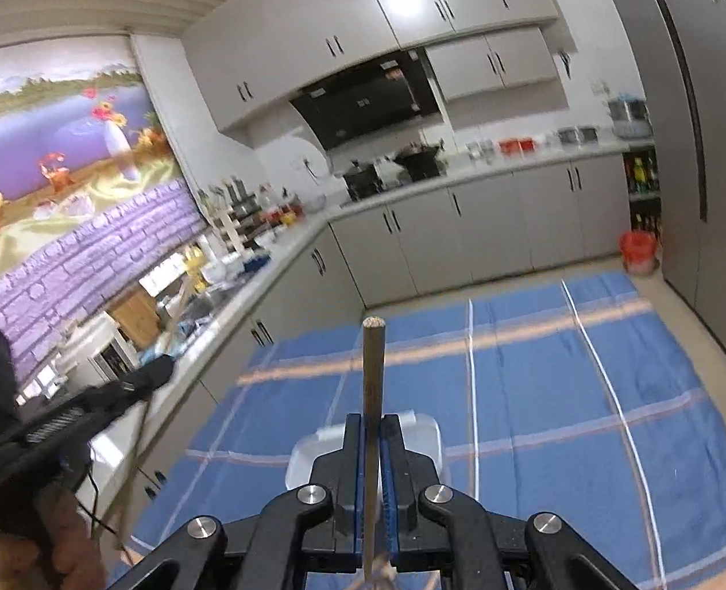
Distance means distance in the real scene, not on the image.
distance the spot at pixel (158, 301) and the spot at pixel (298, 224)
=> 1119 mm.
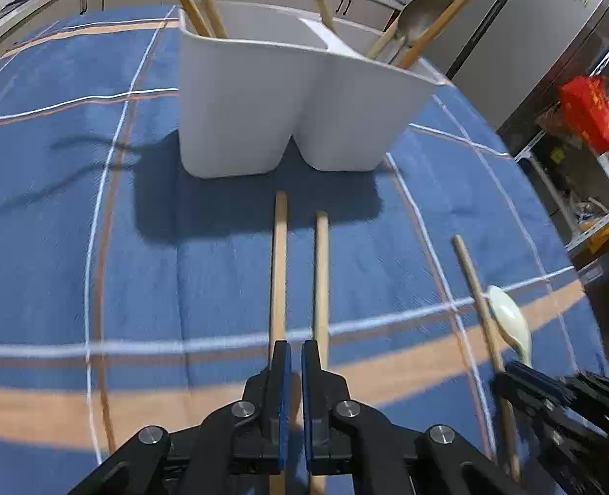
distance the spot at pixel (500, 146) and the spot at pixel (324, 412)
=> 505 mm.
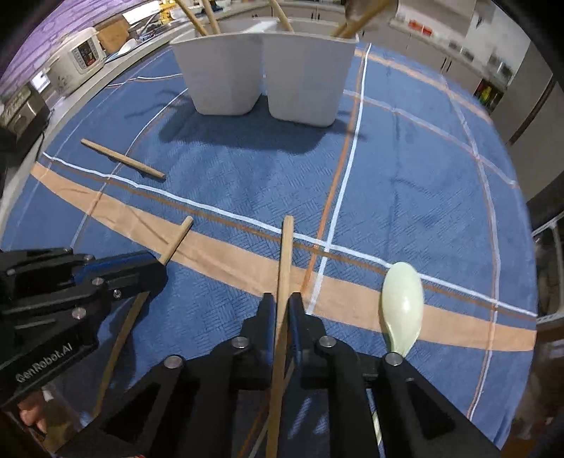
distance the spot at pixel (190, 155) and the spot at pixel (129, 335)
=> 155 mm.
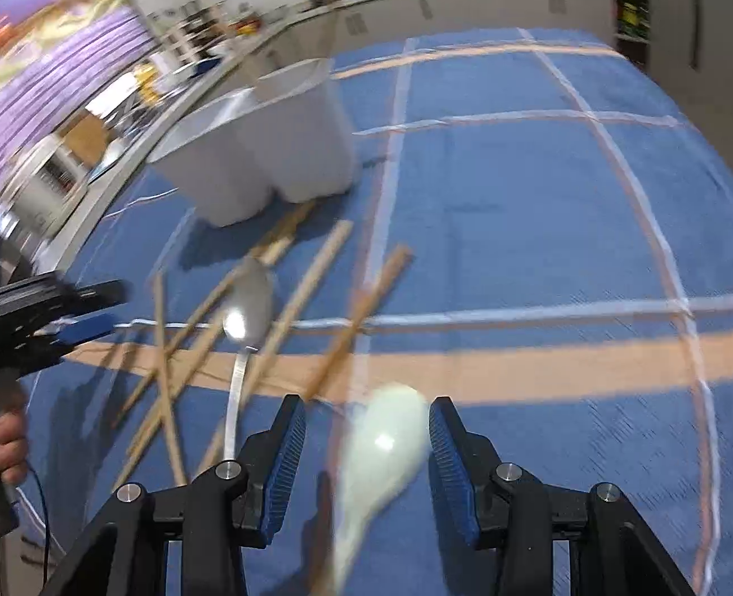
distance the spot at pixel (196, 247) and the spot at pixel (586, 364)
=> 310 mm.
